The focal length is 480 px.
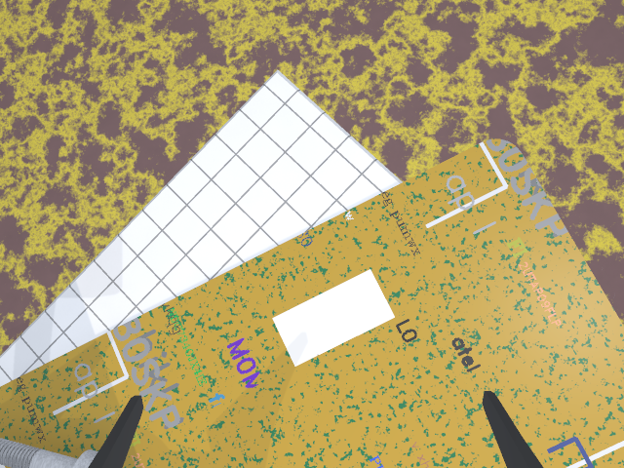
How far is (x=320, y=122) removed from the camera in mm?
268

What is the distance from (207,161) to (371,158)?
9.2cm

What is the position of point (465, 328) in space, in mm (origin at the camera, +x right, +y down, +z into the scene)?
(78, 48, 246)

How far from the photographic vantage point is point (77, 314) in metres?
0.27

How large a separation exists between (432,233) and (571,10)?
1.11 m

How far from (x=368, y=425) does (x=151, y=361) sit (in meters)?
0.12

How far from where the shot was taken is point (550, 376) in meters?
0.24

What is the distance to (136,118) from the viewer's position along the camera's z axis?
1175mm

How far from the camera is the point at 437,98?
1.10 meters

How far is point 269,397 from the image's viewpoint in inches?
9.95

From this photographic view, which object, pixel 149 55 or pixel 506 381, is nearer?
pixel 506 381

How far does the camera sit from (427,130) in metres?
1.09

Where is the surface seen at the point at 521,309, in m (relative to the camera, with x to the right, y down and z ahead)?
(0.106, 0.038, 0.244)

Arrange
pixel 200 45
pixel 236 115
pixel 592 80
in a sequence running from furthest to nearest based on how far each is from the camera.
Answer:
pixel 200 45 > pixel 592 80 > pixel 236 115

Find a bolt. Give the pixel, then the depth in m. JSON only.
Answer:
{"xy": [39, 456], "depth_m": 0.247}

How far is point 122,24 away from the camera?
1208 millimetres

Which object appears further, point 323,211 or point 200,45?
point 200,45

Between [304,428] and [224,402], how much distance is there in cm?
4.4
